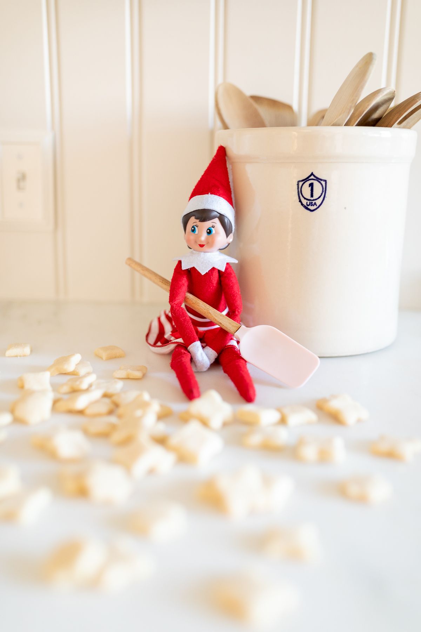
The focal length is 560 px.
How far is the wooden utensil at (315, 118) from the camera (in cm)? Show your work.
Endpoints: (307, 125), (326, 108)
Real size ≈ 3.8 cm
Size in the image = √((326 − 307)² + (125 − 108)²) = 25 px
Depth = focal length × real size / size in the image = 560 × 3.8 / 25 = 85.1 cm
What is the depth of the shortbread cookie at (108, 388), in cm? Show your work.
Endpoints: (90, 388), (122, 388)
Real size ≈ 3.5 cm
Size in the image = 122 − 90 = 32 px
Depth = focal length × real size / size in the image = 560 × 3.5 / 32 = 61.2 cm
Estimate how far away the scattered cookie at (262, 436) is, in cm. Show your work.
Endpoints: (242, 437), (287, 437)
Real size ≈ 4.0 cm
Size in the image = 287 − 242 = 45 px
Depth = focal length × real size / size in the image = 560 × 4.0 / 45 = 49.8 cm
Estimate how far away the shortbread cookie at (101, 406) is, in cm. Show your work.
Endpoints: (85, 415), (112, 402)
Real size ≈ 3.0 cm
Size in the image = √((112 − 85)² + (415 − 402)²) = 30 px
Depth = focal length × real size / size in the image = 560 × 3.0 / 30 = 56.0 cm
